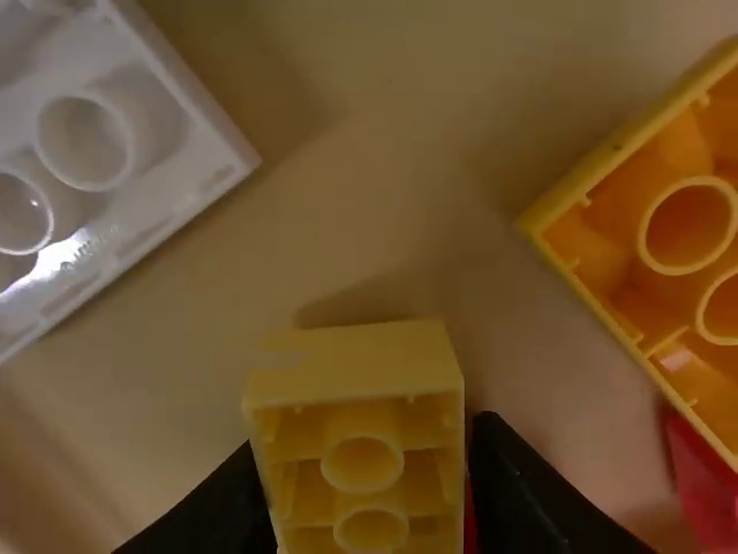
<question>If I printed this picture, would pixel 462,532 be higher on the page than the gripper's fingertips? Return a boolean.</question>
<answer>False.</answer>
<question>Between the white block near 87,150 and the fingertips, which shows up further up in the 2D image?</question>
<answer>The white block near 87,150 is further up in the 2D image.</answer>
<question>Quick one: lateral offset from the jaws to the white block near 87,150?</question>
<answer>Looks like 43 mm left.</answer>
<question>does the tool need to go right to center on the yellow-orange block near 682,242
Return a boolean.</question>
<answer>True</answer>
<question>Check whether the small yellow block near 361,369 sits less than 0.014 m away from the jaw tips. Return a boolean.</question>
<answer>False</answer>
